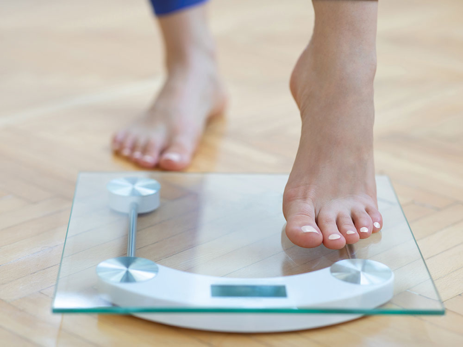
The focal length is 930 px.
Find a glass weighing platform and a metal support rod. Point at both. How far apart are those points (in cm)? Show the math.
Glass weighing platform: pixel (227, 257), depth ≈ 79.2 cm
Metal support rod: pixel (132, 230), depth ≈ 82.0 cm
Gap in the image plane ≈ 8.7 cm
Depth gap = 82.0 - 79.2 = 2.8 cm
Total distance = √(gap in the image plane² + depth gap²) = √(8.7² + 2.8²) = 9.1 cm
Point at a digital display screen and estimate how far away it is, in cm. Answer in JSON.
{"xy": [247, 291], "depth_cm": 73.1}
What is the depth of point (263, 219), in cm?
86.1
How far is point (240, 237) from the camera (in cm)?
82.7
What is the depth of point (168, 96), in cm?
111.2
